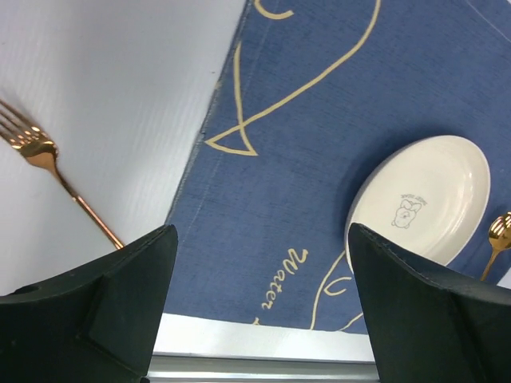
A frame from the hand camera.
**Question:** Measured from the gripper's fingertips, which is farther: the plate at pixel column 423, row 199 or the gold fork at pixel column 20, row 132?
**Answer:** The plate

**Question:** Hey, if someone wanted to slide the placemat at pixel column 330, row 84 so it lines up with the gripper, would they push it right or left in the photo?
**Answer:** Left

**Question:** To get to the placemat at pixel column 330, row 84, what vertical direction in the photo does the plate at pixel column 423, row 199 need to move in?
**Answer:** Up

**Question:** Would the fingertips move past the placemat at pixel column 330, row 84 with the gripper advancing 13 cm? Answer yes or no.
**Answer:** No

